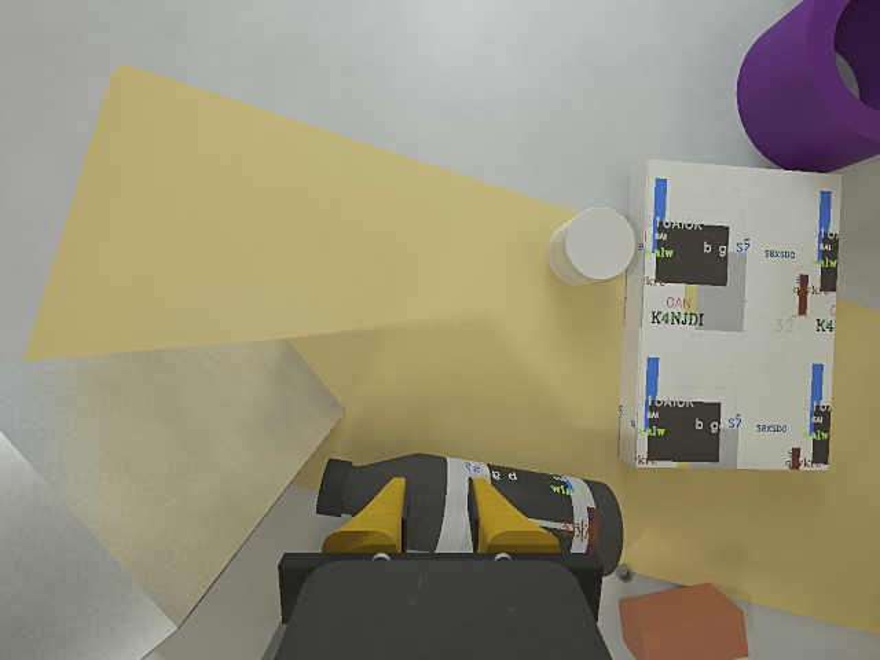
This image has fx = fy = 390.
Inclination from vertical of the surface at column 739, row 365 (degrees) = 90
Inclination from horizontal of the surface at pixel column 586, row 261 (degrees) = 0
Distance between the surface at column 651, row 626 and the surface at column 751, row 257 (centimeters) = 23.8
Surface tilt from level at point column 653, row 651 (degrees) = 0
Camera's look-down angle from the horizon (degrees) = 86
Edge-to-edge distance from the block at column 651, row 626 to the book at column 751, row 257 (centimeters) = 8.5
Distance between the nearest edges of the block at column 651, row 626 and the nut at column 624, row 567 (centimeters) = 1.4
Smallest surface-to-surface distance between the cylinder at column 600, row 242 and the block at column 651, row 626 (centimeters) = 21.4
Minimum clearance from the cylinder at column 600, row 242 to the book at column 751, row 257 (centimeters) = 1.2
